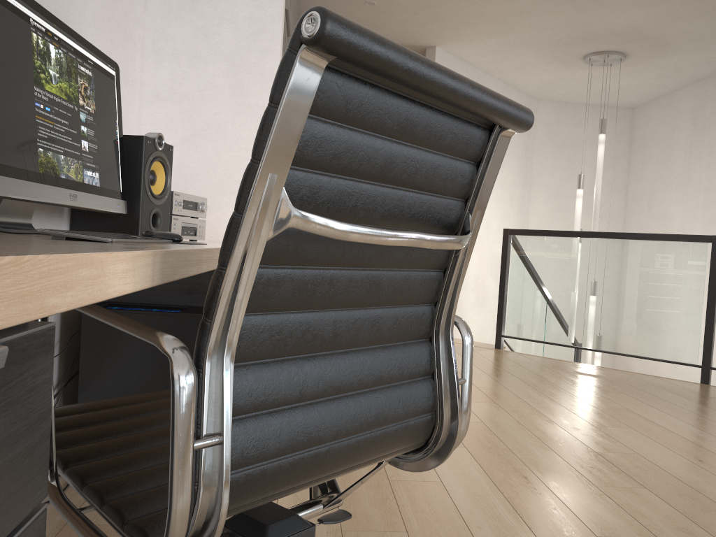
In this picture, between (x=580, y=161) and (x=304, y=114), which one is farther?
(x=580, y=161)

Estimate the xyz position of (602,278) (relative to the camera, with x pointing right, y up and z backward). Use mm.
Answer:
(1827, -76, -4636)

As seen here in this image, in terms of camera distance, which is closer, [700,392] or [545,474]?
[545,474]

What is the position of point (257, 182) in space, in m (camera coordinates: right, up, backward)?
(-0.10, 0.09, -0.62)

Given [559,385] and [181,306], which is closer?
[181,306]

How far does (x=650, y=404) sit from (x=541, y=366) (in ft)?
3.49

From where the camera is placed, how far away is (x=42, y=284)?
0.40 m

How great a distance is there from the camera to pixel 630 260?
4510mm

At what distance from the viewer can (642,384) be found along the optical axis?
400cm

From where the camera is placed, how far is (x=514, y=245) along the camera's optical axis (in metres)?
5.09

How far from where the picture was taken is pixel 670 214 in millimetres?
6748

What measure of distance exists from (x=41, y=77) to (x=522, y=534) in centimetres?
170

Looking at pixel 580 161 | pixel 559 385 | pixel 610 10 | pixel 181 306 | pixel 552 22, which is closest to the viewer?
pixel 181 306

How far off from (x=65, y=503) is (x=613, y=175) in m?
7.88

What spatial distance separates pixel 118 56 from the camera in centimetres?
240

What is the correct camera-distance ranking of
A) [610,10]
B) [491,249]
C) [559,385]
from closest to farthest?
1. [559,385]
2. [610,10]
3. [491,249]

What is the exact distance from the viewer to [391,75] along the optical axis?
26.3 inches

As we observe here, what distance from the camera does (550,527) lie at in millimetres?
1781

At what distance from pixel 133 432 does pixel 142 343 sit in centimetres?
103

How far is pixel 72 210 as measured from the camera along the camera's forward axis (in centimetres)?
200

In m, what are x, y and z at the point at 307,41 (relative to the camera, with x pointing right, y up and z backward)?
(-0.05, 0.21, -0.58)

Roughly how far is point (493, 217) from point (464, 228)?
6.12 metres

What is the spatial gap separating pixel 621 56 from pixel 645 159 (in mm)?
1993
